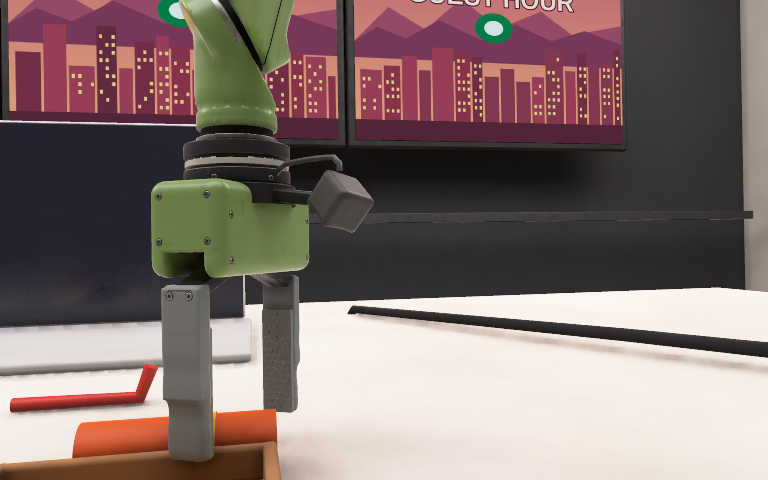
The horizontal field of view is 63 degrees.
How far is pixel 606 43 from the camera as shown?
9.514 ft

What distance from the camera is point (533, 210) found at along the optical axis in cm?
312.7

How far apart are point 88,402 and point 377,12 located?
242.8 cm

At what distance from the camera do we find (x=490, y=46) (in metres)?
2.782

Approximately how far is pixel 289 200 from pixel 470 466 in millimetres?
193

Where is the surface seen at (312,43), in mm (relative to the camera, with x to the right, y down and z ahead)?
(-298, -820, 2619)

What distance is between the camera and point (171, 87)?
250.1cm

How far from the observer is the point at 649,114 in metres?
3.265

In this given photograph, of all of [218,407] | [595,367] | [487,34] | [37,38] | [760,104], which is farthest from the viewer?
[760,104]

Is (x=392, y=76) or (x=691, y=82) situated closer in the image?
(x=392, y=76)

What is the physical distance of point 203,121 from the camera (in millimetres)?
368

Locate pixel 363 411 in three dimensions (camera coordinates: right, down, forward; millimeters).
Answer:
(-17, 138, 506)

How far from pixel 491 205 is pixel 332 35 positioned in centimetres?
110.8

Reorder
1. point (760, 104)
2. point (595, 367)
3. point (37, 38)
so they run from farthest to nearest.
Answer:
point (760, 104), point (37, 38), point (595, 367)

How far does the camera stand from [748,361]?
681 millimetres

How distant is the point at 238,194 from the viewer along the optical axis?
0.341 metres

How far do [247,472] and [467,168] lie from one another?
2.790 metres

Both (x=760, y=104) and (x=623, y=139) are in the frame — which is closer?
(x=623, y=139)

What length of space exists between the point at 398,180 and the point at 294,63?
736 mm

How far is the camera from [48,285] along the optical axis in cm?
97.5

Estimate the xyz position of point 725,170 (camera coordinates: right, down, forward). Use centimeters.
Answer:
(182.8, -37.2, 335.8)

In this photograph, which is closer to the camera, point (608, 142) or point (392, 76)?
point (392, 76)

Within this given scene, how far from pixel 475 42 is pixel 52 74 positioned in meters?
1.731
